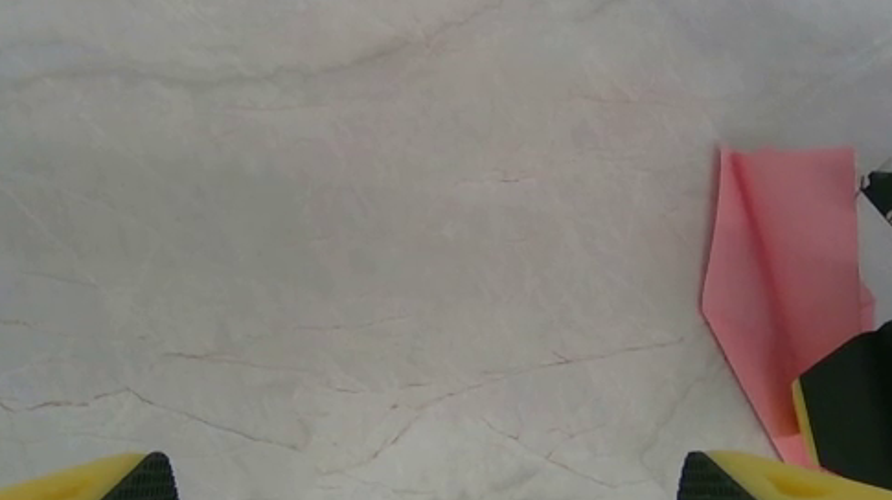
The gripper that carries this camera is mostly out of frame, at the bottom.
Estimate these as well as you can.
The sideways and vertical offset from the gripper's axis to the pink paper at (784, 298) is 175 millimetres to the right and 114 millimetres down.
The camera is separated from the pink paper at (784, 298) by 345 millimetres.
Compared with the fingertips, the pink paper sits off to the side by 175 millimetres to the right.
